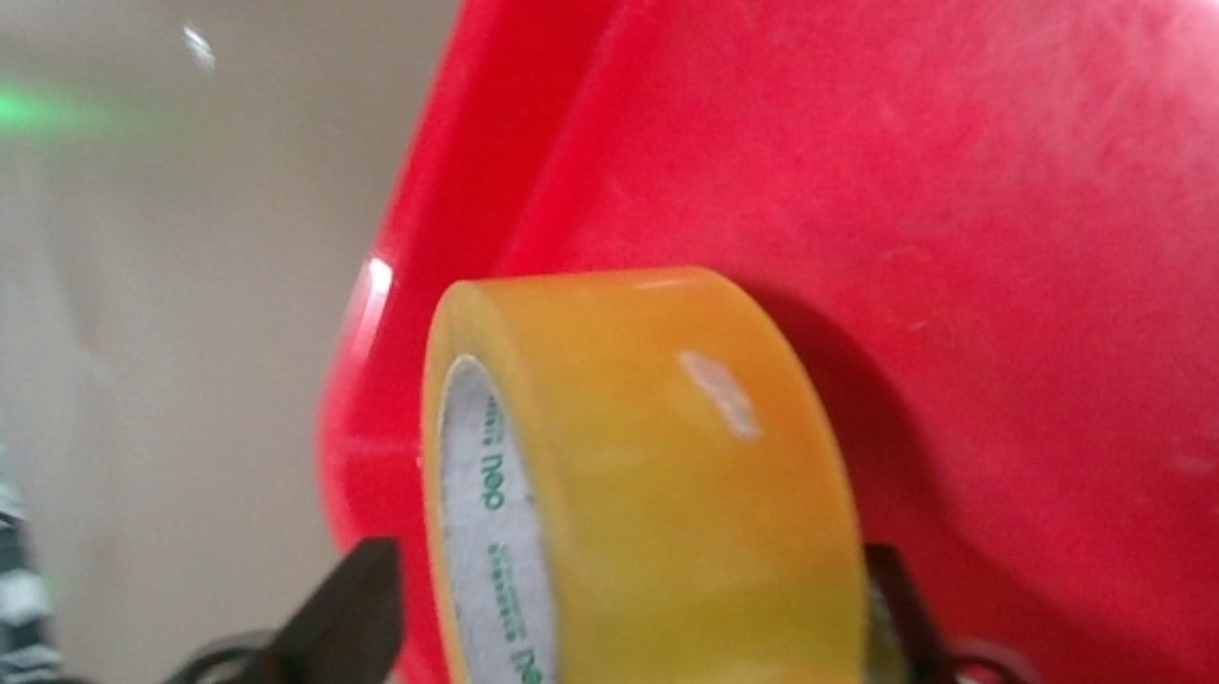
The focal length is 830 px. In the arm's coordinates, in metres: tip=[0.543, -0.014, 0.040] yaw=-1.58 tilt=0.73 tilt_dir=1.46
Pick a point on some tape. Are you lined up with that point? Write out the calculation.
Tape: pixel (664, 501)
Where the gripper would land if lowered vertically: (761, 510)
Gap right in the picture ≈ 0.032 m (as if seen from straight overhead; perspective puts the point's pixel left of the landing spot)
Gap up in the picture ≈ 0.026 m
Picture right, in the arm's axes = (cos(yaw), sin(yaw)) = (cos(-1.58), sin(-1.58)) = (-0.009, -1.000)
Picture up, in the arm's axes = (-sin(yaw), cos(yaw)) = (1.000, -0.009)
Move = gap right × picture right + gap up × picture up = 0.032 × (-0.009, -1.000) + 0.026 × (1.000, -0.009) = (0.026, -0.032) m
Target = tip + move = (0.543, -0.014) + (0.026, -0.032) = (0.569, -0.046) m
Length of the move = √(0.026² + (-0.032)²) = 0.041 m
Lined up (within 0.02 m)? 0.041 ≥ 0.02, so no
